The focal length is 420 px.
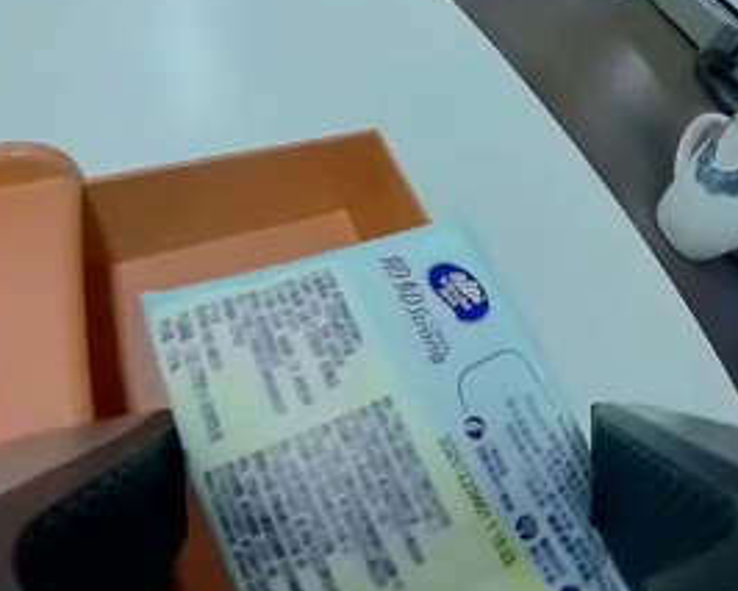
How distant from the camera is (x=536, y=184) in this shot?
252 millimetres

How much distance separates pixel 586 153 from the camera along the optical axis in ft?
0.96

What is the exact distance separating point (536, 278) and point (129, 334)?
0.20 m

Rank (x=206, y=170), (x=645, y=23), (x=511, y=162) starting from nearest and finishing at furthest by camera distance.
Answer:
1. (x=206, y=170)
2. (x=511, y=162)
3. (x=645, y=23)

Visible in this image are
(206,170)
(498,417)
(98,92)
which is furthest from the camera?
(98,92)

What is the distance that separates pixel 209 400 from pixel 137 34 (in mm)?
274

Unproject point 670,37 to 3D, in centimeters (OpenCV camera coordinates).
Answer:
(51.5, -41.8, 52.7)

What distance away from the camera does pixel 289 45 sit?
0.839 feet

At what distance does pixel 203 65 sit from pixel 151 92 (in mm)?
41

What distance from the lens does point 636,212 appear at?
0.28 meters

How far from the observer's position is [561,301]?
0.714 ft

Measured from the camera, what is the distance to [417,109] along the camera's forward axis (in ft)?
0.84

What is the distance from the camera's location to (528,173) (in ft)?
0.83

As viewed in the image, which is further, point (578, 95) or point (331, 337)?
point (578, 95)

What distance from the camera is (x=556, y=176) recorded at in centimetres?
26.0

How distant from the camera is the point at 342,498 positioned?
0.277ft

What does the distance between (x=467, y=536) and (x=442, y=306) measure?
0.173 ft

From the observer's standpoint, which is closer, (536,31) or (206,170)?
(206,170)

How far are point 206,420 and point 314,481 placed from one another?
0.03 meters

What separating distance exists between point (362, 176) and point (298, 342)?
4.28 inches

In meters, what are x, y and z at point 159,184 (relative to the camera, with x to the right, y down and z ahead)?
(-0.078, -0.039, 0.141)

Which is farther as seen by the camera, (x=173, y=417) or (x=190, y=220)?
(x=190, y=220)

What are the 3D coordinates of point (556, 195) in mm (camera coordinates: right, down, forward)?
(122, -62, 251)
